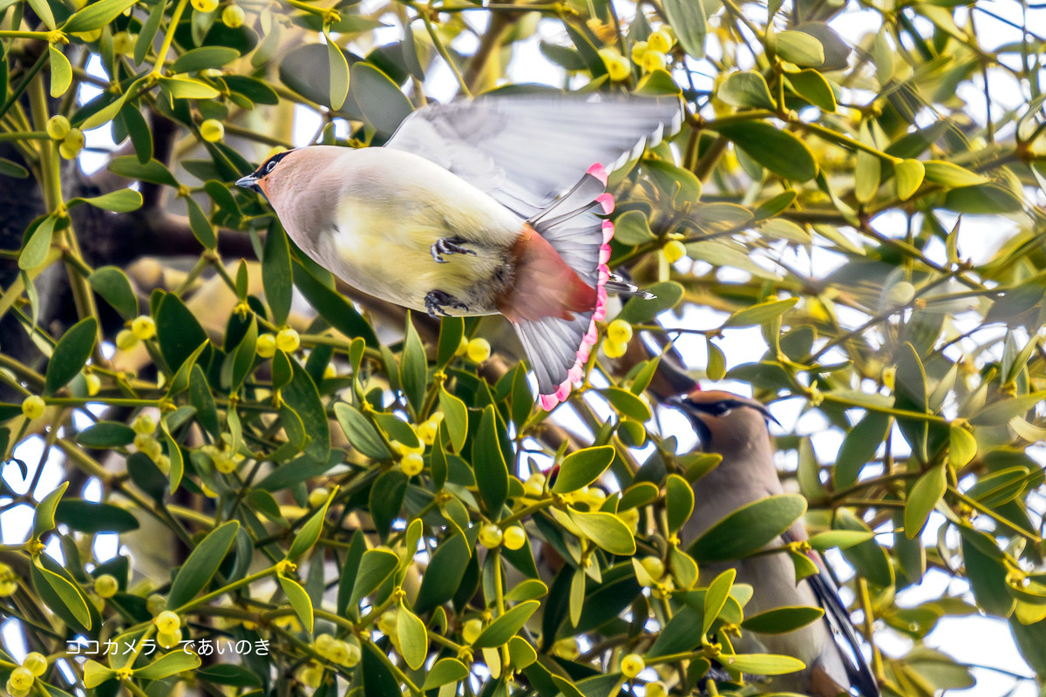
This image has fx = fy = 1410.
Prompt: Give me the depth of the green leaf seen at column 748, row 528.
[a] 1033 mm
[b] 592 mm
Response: b

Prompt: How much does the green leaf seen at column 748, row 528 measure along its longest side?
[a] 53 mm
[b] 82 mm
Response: a

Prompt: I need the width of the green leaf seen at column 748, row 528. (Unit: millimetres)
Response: 19 mm

